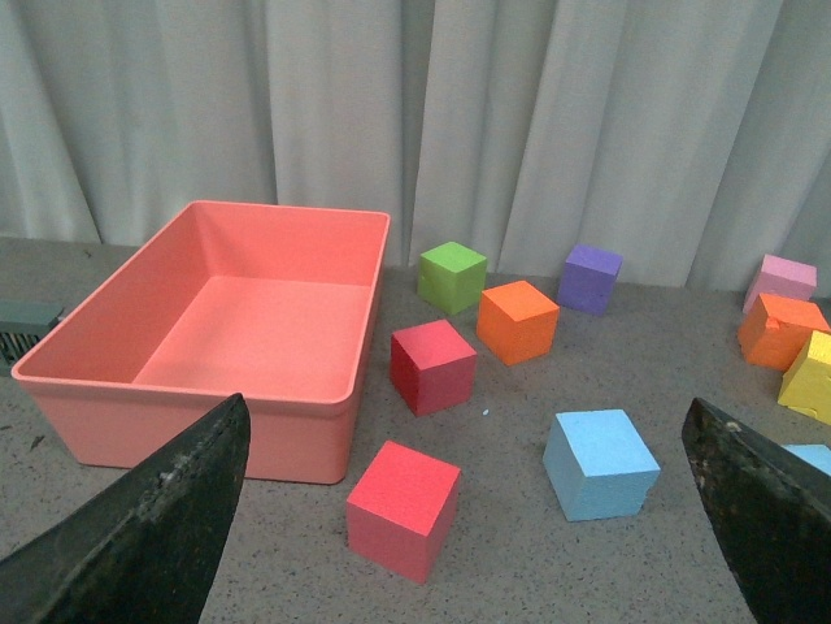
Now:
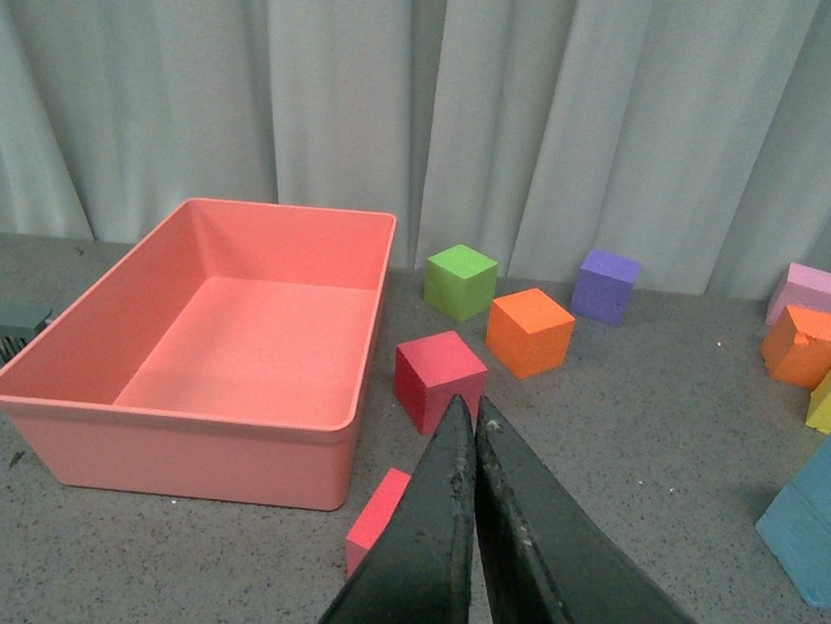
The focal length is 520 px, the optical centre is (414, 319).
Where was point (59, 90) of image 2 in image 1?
[68, 100]
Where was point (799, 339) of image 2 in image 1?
[770, 324]
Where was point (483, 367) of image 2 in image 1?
[473, 351]
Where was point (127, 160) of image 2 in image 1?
[133, 166]
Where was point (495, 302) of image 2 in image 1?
[484, 293]
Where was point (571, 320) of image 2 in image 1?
[557, 308]
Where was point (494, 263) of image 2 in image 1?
[483, 258]
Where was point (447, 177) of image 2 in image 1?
[437, 178]
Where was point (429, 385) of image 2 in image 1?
[422, 368]
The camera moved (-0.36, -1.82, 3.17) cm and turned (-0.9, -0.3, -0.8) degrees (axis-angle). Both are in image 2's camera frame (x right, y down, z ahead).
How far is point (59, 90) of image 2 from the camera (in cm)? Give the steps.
In image 1: (68, 100)
Lens distortion: small
With the camera's turn undone = (68, 100) rotated by (0.9, 0.3, 0.8) degrees = (73, 86)
Parallax in x = 73 - 59 = 14 px
Pixels from centre = 73 - 414 = -341 px
Depth = (focal length * move right - pixels from centre * move ahead) / parallax = (520 * (-0.36) - (-341) * 3.17) / 14 = (-187.2 - (-1080.97)) / 14 = 893.77 / 14 = 63.8 cm
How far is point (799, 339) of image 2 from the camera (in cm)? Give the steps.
In image 1: (770, 324)
Lens distortion: small
With the camera's turn undone = (770, 324) rotated by (0.9, 0.3, 0.8) degrees = (774, 321)
Parallax in x = 774 - 799 = -25 px
Pixels from centre = 774 - 414 = 360 px
Depth = (focal length * move right - pixels from centre * move ahead) / parallax = (520 * (-0.36) - 360 * 3.17) / (-25) = (-187.2 - 1141.2) / (-25) = -1328.4 / (-25) = 53.1 cm
